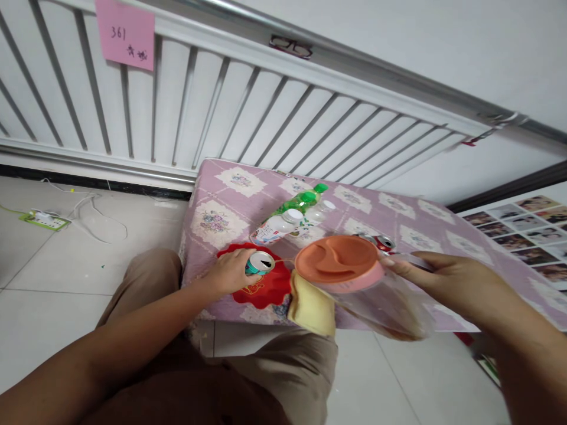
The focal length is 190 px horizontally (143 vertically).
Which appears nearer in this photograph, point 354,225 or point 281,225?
point 281,225

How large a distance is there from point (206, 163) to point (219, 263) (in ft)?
1.960

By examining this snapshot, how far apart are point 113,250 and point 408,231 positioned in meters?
1.369

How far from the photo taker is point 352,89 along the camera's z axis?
695 millimetres

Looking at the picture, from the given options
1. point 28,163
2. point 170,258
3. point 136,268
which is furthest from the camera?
point 28,163

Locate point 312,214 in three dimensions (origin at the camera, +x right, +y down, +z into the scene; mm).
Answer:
(72, 8, 583)

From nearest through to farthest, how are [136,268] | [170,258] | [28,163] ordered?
[136,268], [170,258], [28,163]

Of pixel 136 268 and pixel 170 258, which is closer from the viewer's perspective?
pixel 136 268

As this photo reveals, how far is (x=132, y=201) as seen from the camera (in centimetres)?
89.0

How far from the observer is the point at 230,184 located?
2.330 ft

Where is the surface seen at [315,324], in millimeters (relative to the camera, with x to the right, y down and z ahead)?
(58, 303, 424)

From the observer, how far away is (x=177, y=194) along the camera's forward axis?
1051 mm

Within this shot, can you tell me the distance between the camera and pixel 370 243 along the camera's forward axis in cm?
32.5

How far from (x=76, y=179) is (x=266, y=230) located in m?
1.160

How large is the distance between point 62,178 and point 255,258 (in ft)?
4.108

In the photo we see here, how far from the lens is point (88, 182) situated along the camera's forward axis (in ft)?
2.490

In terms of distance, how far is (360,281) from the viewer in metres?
0.287

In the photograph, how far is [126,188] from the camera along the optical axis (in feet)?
2.915

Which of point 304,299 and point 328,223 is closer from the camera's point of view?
point 304,299

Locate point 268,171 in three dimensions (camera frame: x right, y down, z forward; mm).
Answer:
(-74, -262, 938)

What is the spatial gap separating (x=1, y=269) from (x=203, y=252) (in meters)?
0.880

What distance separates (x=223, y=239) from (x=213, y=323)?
0.569 metres

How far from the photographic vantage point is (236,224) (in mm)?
567
